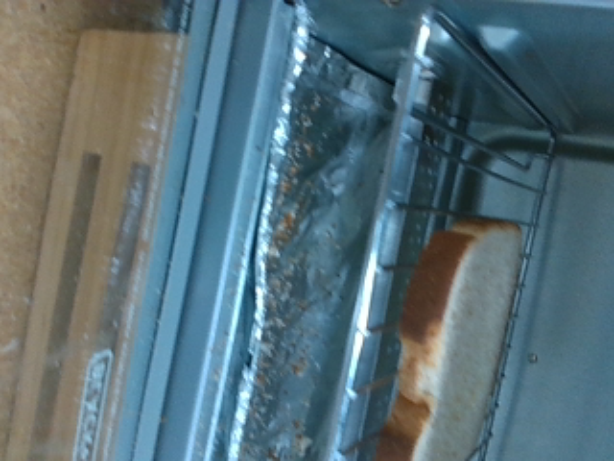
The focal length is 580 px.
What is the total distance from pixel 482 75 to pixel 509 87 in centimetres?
1.8

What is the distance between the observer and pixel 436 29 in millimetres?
174

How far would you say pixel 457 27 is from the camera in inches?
6.84

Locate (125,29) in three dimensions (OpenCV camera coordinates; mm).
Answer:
(-68, -70, 210)

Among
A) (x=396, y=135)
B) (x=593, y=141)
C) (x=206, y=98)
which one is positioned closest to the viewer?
(x=396, y=135)

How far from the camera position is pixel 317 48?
225 mm

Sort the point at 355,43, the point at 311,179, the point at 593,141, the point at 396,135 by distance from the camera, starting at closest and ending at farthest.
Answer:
1. the point at 396,135
2. the point at 355,43
3. the point at 311,179
4. the point at 593,141

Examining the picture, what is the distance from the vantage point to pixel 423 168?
0.265 meters

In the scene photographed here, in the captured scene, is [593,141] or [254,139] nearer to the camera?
[254,139]

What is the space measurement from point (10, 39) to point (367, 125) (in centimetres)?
14.8

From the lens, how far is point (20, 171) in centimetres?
20.9

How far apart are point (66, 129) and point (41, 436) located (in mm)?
113

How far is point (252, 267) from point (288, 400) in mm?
104

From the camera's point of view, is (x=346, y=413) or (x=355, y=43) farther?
(x=355, y=43)

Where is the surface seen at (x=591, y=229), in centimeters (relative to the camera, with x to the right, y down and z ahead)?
(16.1, 0.1, 34.6)

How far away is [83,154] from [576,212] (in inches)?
10.84

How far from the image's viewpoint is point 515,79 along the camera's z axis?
226 millimetres

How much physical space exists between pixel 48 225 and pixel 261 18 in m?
0.111

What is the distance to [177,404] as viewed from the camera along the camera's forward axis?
191 mm

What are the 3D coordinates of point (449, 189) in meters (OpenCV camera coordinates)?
(0.084, -0.024, 0.370)

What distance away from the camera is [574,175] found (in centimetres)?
35.0

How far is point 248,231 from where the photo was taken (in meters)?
0.186

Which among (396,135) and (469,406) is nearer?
(396,135)
